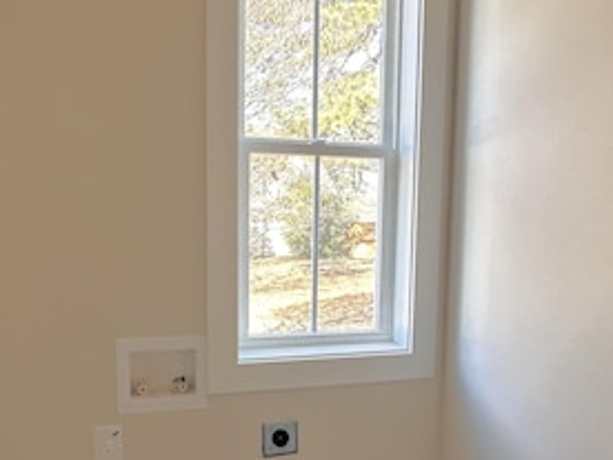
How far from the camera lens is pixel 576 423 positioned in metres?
1.28

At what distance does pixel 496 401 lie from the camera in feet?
5.17

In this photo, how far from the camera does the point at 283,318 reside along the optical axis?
178 cm

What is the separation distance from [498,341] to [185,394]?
2.89ft

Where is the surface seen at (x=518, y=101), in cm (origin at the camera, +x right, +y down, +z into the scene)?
(55, -32, 152)

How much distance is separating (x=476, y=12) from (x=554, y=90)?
17.5 inches

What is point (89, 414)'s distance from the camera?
1.53m

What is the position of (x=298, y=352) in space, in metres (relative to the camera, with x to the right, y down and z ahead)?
(-0.02, 0.38, 1.75)

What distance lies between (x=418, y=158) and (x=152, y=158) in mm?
786

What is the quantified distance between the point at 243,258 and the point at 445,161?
691mm

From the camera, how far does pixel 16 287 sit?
1472 mm

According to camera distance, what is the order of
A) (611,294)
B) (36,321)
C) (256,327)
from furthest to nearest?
(256,327), (36,321), (611,294)

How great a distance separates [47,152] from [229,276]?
563 mm

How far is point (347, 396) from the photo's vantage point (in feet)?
5.74

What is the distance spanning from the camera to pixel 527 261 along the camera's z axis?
1467mm

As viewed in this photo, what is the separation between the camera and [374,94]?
1.87 meters

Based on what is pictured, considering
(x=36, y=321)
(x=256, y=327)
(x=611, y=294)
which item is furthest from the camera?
(x=256, y=327)

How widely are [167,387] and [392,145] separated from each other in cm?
101

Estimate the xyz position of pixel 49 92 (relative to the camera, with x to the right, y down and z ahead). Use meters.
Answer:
(-0.64, -0.34, 1.48)

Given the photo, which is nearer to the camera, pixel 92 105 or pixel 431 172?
pixel 92 105

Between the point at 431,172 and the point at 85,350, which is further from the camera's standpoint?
the point at 431,172

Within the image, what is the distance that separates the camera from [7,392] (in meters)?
1.47
